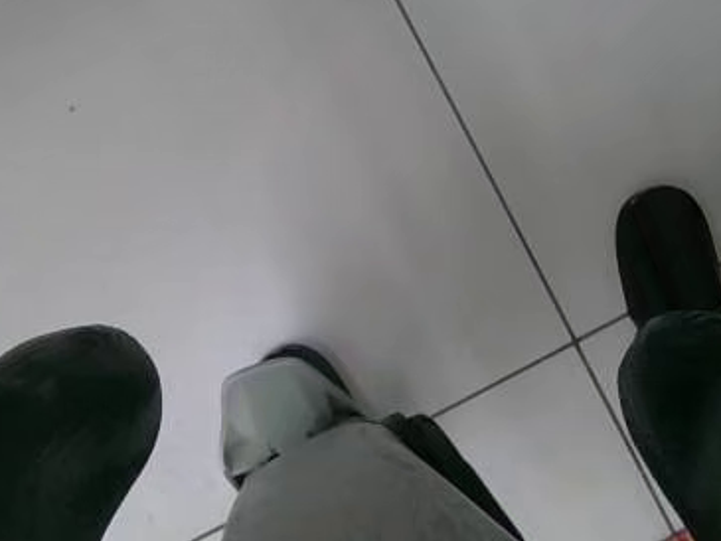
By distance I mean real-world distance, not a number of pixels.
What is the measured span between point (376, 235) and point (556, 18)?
20.6cm

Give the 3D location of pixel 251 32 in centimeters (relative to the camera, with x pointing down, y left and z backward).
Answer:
(-17.3, 8.0, -58.6)

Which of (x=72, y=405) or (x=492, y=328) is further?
(x=492, y=328)

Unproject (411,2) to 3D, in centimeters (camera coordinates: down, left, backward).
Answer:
(-19.5, -3.6, -59.3)

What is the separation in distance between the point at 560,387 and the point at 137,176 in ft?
1.155

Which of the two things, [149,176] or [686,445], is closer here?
[686,445]

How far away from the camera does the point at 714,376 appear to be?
0.086m

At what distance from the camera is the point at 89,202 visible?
1.915 ft

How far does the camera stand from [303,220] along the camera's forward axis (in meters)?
0.590

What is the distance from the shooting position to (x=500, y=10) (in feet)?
1.961

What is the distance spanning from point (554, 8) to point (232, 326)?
331mm

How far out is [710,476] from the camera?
8.5 cm

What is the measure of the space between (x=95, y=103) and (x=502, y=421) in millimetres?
384

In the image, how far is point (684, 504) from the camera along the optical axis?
0.304 ft

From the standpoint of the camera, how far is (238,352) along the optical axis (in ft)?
1.924

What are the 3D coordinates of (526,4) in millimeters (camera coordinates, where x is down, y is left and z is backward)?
(-194, -120, -599)

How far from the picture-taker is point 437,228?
1.953 ft

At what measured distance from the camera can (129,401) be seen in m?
0.092

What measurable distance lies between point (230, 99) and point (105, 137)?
3.76 inches

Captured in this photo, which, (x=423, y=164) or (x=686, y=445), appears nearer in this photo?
(x=686, y=445)

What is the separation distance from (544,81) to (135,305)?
34.2 centimetres
